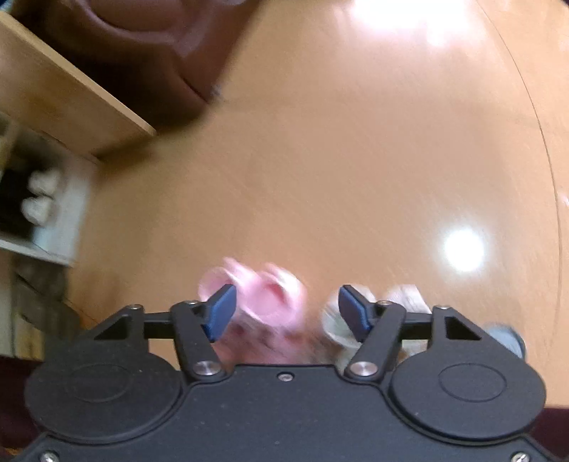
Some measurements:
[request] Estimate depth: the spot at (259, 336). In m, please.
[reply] Close to 0.33m.
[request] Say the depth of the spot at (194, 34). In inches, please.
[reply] The depth is 14in.
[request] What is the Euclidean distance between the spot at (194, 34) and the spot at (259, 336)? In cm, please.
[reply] Roughly 51cm.
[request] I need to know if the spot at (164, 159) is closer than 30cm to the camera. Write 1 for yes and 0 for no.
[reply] 0
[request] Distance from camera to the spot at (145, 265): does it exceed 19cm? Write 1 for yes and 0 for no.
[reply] 1
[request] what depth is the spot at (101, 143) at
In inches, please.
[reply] Depth: 19in.
